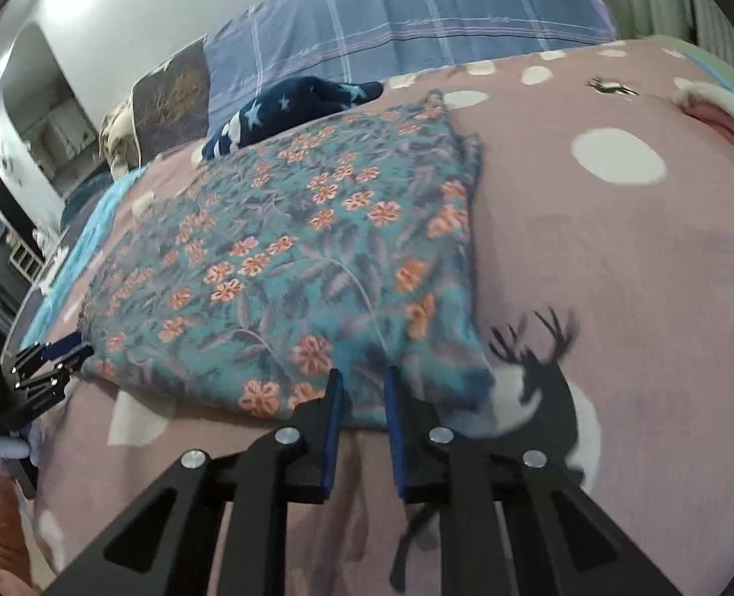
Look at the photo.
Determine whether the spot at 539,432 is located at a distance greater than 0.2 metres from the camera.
no
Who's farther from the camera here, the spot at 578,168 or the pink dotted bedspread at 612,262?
the spot at 578,168
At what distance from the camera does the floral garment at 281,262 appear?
0.171 metres
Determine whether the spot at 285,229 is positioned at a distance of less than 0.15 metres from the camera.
no
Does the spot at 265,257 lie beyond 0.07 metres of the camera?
yes
